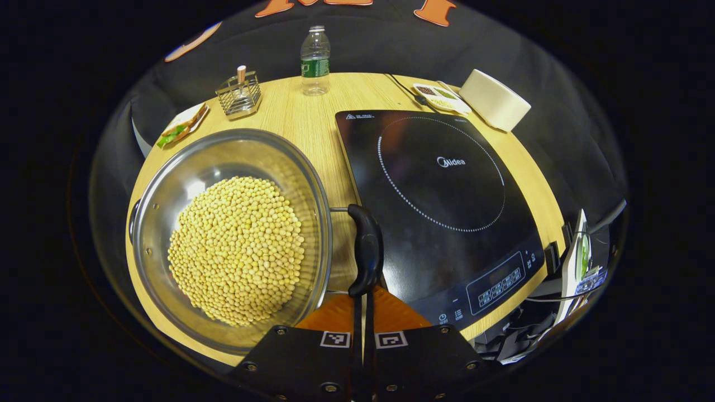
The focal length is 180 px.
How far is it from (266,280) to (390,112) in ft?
0.946

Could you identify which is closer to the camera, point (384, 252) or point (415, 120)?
point (384, 252)

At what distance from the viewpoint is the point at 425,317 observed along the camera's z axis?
11.7 cm

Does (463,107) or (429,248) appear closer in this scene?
(429,248)

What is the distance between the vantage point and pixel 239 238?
16.8cm

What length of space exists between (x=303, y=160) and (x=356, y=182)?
0.055m

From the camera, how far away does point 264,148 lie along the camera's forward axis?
178mm

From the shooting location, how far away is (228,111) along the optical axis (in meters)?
0.255

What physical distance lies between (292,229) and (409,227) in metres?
0.120

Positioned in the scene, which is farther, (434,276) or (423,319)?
(434,276)

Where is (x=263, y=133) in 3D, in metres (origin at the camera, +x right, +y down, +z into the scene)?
(-0.106, -0.091, 0.169)

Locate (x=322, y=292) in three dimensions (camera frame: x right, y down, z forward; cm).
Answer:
(-2.4, 7.0, 11.0)

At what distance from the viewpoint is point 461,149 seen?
0.673 ft

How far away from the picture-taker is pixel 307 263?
0.532 ft

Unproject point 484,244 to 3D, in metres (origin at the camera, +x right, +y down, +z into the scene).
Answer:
(0.133, 0.048, 0.147)

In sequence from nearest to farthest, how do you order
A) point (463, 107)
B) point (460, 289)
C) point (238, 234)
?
point (460, 289)
point (238, 234)
point (463, 107)

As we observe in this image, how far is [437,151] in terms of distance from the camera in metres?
0.198

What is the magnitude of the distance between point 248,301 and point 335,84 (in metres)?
0.527

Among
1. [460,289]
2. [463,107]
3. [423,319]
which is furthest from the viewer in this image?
[463,107]

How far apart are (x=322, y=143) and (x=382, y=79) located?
1.232 ft

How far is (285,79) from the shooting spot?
38.3 centimetres

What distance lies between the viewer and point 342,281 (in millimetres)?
168

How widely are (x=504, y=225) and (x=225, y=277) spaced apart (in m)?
0.326
